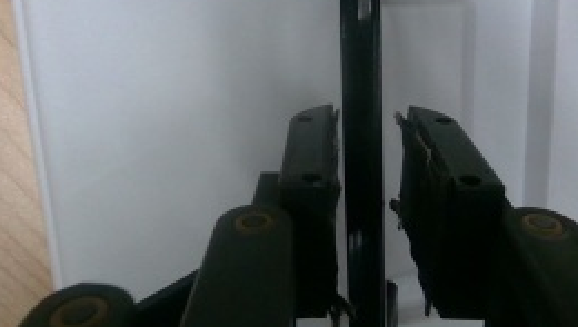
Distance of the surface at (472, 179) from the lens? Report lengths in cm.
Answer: Estimated at 7.7 cm.
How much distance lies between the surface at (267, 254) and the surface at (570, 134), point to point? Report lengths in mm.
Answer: My estimate is 127 mm.
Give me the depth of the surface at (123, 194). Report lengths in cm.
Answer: I'd say 12.4 cm.
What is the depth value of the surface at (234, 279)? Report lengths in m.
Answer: Roughly 0.062 m.
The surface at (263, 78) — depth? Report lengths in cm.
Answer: It's 12.3 cm away.
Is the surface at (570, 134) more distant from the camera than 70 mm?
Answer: yes
